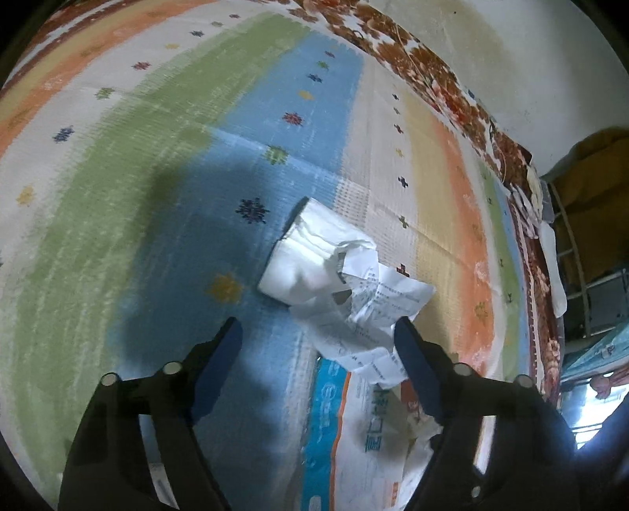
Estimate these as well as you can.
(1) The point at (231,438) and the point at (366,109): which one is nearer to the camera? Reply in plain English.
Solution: Closer: the point at (231,438)
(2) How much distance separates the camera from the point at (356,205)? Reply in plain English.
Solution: It's roughly 0.210 metres from the lens.
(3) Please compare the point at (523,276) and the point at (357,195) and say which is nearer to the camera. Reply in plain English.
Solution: the point at (357,195)
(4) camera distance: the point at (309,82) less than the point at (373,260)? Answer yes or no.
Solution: no
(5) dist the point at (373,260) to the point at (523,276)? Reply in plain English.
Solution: roughly 0.607 metres
